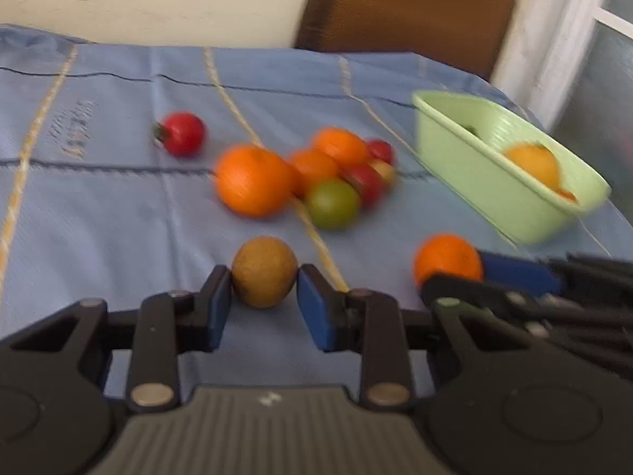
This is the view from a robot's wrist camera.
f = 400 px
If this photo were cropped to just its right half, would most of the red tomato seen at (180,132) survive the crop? No.
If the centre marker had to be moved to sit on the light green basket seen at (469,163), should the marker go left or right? Right.
